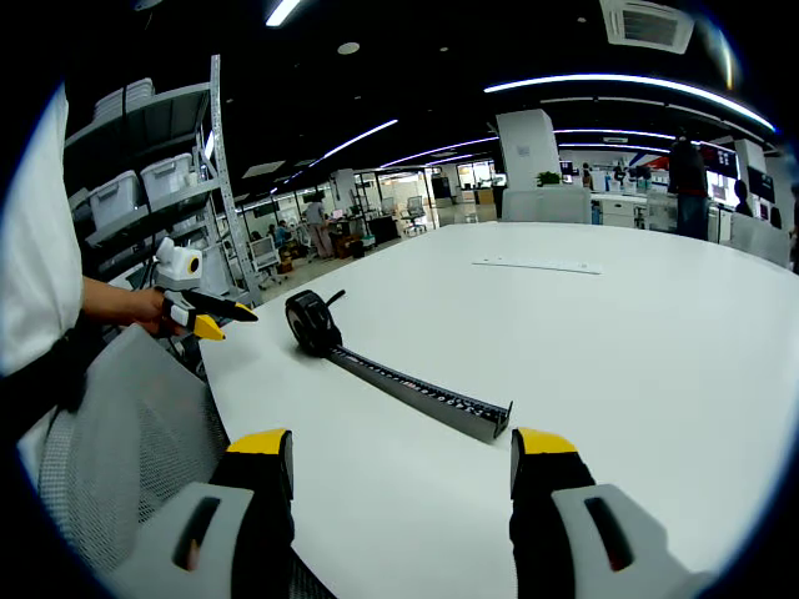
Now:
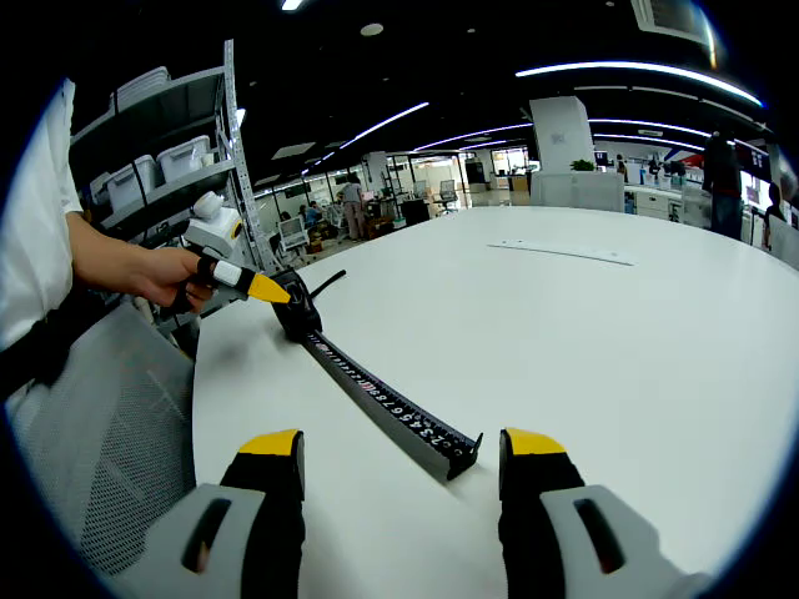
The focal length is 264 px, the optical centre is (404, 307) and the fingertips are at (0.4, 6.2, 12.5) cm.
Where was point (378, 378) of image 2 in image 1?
[415, 378]
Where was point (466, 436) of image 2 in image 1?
[500, 406]
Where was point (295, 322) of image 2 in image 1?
[319, 339]
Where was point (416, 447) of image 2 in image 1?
[459, 421]
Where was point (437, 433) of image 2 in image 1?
[477, 408]
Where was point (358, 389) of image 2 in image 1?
[401, 389]
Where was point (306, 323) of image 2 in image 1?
[330, 339]
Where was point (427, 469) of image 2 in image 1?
[473, 436]
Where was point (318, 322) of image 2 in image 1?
[339, 337]
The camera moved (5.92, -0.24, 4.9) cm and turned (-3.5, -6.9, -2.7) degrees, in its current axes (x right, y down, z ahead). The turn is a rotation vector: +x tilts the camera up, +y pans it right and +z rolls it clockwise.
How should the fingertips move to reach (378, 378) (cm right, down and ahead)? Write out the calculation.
Match in image 1: (415, 378)
Lens distortion: small
Corrected for the turn = (415, 378) rotated by (3.5, 6.9, 2.7) degrees = (444, 363)
Disparity in x = 444 − 378 = 66 px
Pixels from centre = 444 − 404 = 40 px
Depth = (focal length × move right − pixels from centre × move ahead) ÷ disparity = (264 × 5.92 − 40 × 4.9) ÷ 66 = (1562.88 − 196) ÷ 66 = 1366.88 ÷ 66 = 20.7 cm
Right of the camera ≈ -2.0 cm
Down from the camera ≈ 5.7 cm
Offset = (right, down, depth) − fingertips = (-2.0, 5.7, 20.7) − (0.4, 6.2, 12.5) = (-2.4, -0.5, 8.2) cm
Between the fingers? no
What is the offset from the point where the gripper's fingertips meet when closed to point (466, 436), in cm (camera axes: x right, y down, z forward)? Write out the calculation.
Match in image 1: (500, 406)
Lens distortion: too large to triangulate
Depth by eye ≈ 13.7 cm
Right of the camera ≈ 3.6 cm
Down from the camera ≈ 7.5 cm
Offset = (right, down, depth) − fingertips = (3.6, 7.5, 13.7) − (0.4, 6.2, 12.5) = (3.2, 1.3, 1.2) cm
Between the fingers? maybe
